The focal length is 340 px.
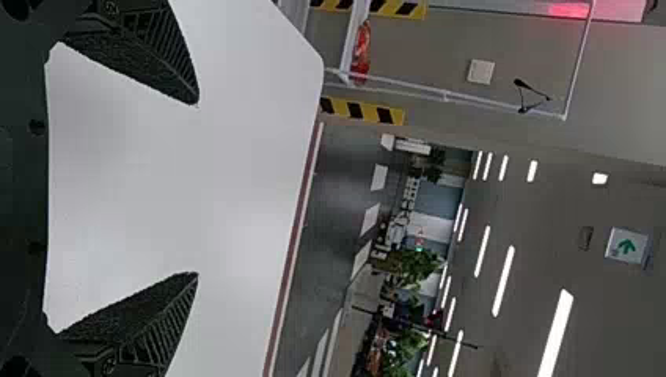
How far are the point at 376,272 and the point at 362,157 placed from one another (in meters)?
4.402

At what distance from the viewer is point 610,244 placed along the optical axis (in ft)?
8.275

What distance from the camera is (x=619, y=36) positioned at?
67.24 inches

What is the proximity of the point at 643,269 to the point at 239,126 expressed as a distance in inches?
128.73

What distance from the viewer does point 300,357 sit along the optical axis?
4.384m

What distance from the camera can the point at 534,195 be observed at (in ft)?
17.841

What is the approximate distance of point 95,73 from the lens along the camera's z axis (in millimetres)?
225

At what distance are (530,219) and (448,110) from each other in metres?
4.382

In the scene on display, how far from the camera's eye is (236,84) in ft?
1.204

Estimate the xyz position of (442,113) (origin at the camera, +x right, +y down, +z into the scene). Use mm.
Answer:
(627, -422, 1954)

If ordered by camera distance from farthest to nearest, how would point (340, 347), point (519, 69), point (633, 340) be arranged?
point (340, 347), point (633, 340), point (519, 69)

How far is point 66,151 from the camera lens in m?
0.219

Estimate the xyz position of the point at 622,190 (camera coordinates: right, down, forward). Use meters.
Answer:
(2.595, 0.033, 3.015)

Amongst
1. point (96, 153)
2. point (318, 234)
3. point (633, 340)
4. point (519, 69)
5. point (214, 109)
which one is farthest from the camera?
point (318, 234)

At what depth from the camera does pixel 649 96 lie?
65.96 inches

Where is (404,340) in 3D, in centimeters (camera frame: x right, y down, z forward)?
(223.3, 479.6, 1061.1)

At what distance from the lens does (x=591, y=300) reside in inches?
121.96

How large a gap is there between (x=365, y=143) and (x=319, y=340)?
312.5 centimetres

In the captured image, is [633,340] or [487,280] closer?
[633,340]

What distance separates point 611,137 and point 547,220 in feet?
11.092

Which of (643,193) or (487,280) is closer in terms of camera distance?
(643,193)

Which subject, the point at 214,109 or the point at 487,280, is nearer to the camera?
the point at 214,109

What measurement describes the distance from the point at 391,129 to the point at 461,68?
0.589m
